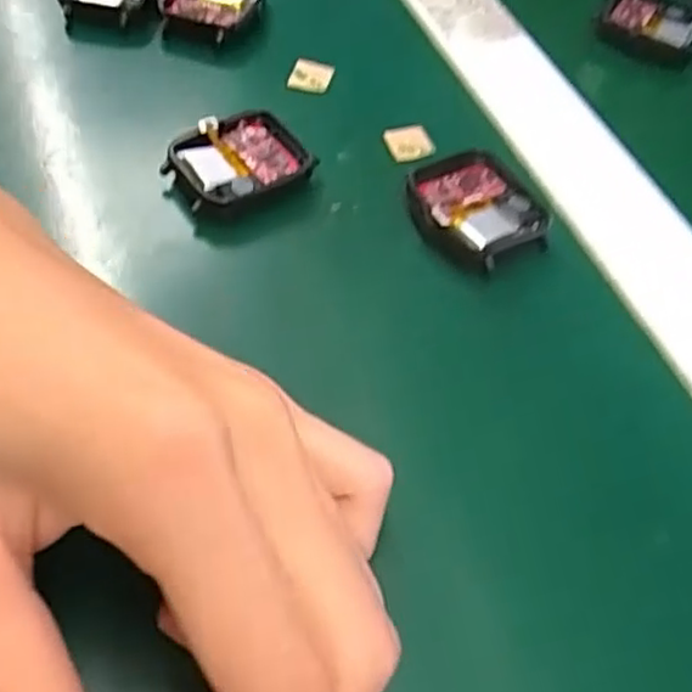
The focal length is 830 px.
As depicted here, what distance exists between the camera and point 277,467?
160mm

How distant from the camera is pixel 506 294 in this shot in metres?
0.276

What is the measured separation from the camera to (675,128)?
122.5cm

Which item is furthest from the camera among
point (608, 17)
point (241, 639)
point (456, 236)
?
point (608, 17)

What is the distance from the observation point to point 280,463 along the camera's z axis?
0.527 ft

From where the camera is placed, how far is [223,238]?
27.9 centimetres

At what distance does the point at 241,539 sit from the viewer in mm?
143

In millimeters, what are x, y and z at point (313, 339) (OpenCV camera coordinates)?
(-11, -2, 282)

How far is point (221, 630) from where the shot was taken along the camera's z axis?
143 millimetres

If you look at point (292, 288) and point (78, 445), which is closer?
point (78, 445)

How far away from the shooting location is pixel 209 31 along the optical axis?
325 mm

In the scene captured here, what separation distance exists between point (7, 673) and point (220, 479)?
5.4 cm

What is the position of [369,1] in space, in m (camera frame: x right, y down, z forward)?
(0.010, -0.150, 0.365)

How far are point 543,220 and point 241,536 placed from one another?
0.576ft

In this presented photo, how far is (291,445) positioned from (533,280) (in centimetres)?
13.9

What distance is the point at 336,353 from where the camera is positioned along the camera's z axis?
281mm

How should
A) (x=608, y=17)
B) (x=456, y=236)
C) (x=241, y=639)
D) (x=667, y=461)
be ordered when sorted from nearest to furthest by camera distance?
(x=241, y=639) → (x=667, y=461) → (x=456, y=236) → (x=608, y=17)

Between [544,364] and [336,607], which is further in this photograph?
[544,364]

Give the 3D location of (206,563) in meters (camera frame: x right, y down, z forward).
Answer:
(-0.024, 0.037, 0.142)

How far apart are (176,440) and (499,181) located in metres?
0.184

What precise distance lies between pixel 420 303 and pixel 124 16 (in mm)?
168

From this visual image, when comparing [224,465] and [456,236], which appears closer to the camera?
[224,465]

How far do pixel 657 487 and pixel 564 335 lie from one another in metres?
0.053
